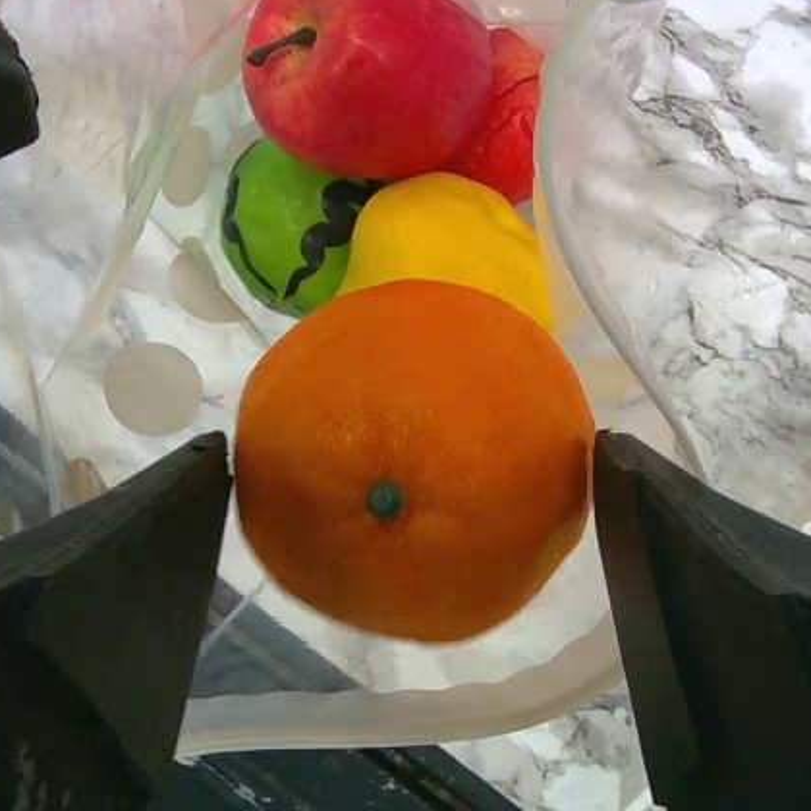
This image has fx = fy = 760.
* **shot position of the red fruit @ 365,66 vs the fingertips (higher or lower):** higher
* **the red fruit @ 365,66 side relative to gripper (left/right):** left
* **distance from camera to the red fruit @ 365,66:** 20.9 cm
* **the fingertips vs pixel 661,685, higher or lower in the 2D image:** higher
